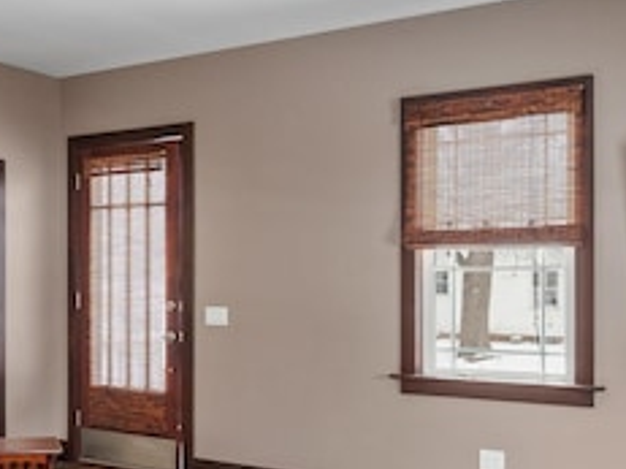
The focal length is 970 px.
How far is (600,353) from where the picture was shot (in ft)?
16.7

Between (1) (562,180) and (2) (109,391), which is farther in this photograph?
(2) (109,391)

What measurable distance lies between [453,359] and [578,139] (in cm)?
131

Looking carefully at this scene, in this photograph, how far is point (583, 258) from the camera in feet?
16.9

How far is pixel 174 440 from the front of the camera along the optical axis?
6247 mm

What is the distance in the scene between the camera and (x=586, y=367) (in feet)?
16.8

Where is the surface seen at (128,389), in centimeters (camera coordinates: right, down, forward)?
(-124, 105, 645)

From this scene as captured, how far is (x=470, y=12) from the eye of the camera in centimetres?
547

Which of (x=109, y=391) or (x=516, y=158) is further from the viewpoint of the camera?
(x=109, y=391)

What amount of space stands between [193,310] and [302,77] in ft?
5.28

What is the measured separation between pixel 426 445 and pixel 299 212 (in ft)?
4.98

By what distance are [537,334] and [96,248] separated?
2976 mm

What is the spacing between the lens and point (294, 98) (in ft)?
19.5

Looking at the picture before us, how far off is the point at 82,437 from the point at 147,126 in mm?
2205

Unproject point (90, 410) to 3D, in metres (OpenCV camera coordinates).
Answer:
(-1.54, 1.22, 6.57)

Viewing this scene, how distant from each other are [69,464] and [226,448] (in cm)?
125

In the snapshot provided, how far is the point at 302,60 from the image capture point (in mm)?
5918

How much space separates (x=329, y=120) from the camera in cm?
582

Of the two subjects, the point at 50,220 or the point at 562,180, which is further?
the point at 50,220

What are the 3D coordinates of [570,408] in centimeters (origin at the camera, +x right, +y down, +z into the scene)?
(125, 87, 515)

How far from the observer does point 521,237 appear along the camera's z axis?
524 cm
